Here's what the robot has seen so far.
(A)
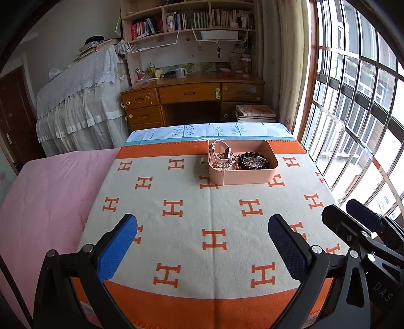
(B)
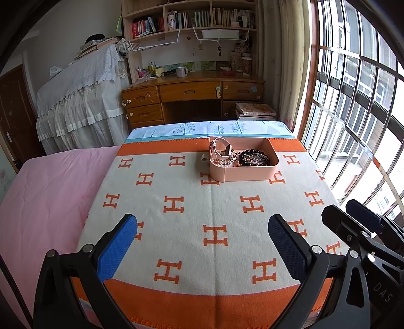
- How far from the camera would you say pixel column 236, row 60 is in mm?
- Roughly 1196 mm.
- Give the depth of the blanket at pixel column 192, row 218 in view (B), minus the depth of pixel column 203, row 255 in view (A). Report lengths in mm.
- 57 mm.
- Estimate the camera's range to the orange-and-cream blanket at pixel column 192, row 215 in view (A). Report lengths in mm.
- Roughly 322 mm.
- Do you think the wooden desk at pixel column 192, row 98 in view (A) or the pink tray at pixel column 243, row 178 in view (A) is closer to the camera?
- The pink tray.
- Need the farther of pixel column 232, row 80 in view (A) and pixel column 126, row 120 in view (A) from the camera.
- Pixel column 126, row 120 in view (A).
